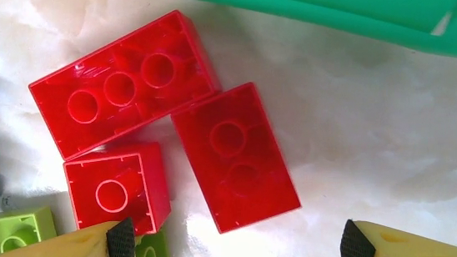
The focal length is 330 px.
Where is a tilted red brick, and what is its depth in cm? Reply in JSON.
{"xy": [234, 156], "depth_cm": 11.9}
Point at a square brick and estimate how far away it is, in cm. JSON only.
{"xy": [117, 194], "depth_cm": 12.7}
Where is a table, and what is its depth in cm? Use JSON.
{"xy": [400, 143], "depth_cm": 13.2}
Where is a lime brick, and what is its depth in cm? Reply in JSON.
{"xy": [10, 231], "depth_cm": 14.6}
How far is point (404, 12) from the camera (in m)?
0.094
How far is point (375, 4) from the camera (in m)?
0.094
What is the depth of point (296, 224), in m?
0.141
